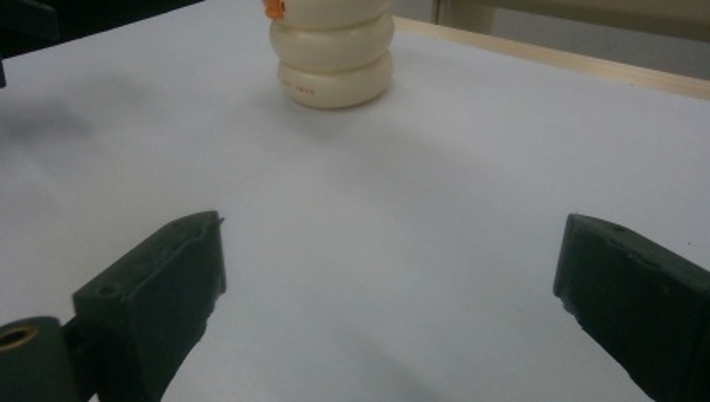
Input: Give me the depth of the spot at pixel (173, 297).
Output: Approx. 0.068 metres
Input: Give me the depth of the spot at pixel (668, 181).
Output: Approx. 0.227 metres
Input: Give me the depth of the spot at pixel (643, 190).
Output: Approx. 0.222 metres
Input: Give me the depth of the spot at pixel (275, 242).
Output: Approx. 0.208 metres
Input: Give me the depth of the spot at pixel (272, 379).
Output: Approx. 0.152 metres
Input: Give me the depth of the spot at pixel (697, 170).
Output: Approx. 0.233 metres
